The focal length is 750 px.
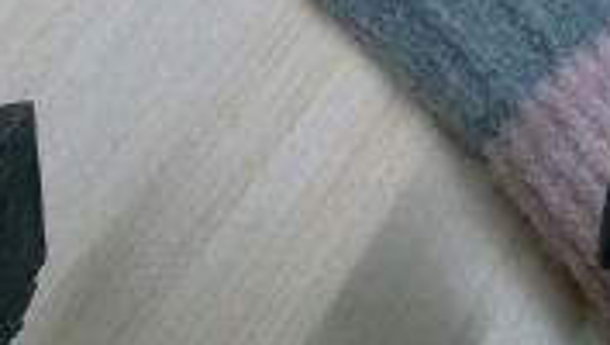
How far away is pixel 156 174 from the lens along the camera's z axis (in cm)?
12.6

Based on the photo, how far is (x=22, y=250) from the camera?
0.287 ft

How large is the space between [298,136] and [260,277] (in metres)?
0.026

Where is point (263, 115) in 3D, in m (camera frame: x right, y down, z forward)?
(-0.007, -0.010, 0.132)

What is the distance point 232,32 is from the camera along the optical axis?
0.445 ft

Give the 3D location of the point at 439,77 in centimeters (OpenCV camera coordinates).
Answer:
(2.3, -1.7, 13.2)

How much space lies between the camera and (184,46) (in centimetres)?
13.4

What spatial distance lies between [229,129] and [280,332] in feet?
0.115

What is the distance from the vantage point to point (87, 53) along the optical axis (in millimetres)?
130

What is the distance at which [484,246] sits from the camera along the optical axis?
0.428ft

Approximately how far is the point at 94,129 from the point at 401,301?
5.9cm

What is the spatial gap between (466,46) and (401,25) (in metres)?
0.013

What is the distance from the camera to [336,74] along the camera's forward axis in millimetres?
137

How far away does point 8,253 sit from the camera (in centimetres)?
8.3

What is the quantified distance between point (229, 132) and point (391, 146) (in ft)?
0.094

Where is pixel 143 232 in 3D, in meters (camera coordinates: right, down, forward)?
(-0.027, 0.010, 0.122)

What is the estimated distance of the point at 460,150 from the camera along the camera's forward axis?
13.6cm
